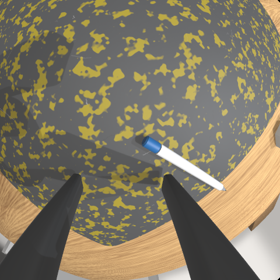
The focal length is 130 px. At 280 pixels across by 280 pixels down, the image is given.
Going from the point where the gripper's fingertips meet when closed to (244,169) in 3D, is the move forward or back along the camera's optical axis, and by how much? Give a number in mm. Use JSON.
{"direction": "forward", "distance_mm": 28}

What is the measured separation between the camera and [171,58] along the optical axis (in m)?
0.073

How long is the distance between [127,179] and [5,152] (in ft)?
0.425

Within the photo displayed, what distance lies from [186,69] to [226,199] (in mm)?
165

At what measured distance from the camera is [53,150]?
83 millimetres

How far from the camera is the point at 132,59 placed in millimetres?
71

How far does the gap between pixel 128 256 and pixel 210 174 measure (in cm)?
20.6

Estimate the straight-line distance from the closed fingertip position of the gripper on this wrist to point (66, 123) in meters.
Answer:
0.061

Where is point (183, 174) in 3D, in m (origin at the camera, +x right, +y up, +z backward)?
(0.039, -0.030, -0.105)

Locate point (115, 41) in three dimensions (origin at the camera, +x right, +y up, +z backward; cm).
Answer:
(-1.4, 6.5, -6.5)

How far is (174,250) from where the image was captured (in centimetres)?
17.3

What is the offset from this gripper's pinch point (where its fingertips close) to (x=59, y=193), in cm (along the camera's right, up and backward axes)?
(-3.4, 0.1, 3.3)

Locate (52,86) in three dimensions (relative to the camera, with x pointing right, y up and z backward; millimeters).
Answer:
(-60, 38, -68)

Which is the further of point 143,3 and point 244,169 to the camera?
point 244,169

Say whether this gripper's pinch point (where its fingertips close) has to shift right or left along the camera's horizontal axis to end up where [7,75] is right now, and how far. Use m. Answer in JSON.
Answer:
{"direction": "left", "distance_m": 0.098}

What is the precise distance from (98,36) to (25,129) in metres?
0.091

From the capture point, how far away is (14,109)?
2.64 inches

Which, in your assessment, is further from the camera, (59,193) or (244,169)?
(244,169)

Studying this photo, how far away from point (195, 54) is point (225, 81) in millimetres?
34

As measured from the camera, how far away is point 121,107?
81mm

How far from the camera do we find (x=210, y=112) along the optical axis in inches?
3.53

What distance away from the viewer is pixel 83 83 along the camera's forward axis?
0.072 m

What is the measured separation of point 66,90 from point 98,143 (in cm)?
4.4

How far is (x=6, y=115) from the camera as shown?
0.218ft
